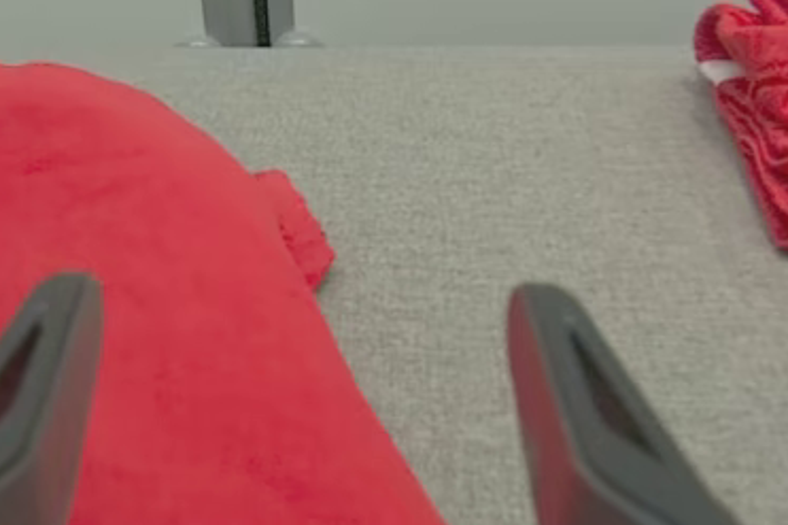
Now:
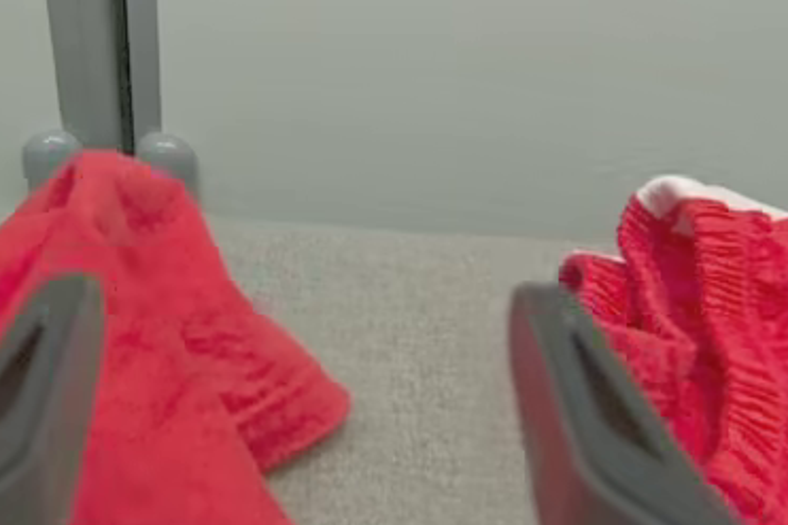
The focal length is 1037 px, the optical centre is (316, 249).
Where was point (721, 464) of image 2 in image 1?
out of view
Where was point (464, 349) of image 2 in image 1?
[617, 95]
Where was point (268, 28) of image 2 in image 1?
out of view
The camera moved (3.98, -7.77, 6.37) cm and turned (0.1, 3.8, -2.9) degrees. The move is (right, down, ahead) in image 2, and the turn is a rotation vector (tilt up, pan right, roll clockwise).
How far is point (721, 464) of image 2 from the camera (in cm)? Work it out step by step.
Same point in image 1: out of view, so can't triangulate
Estimated depth ~ 21.7 cm
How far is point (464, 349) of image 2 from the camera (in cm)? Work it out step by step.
Same point in image 1: (617, 95)
Lens distortion: small
With the camera's turn undone = (617, 95) rotated by (-0.1, -3.8, 2.9) degrees = (551, 113)
Shift in y = 113 - 349 = -236 px
Pixels from centre = 113 - 249 = -136 px
Depth = (focal length * move down - pixels from centre * move ahead) / shift = (1037 * (-7.77) - (-136) * 6.37) / (-236) = (-8057.49 - (-866.32)) / (-236) = -7191.17 / (-236) = 30.5 cm
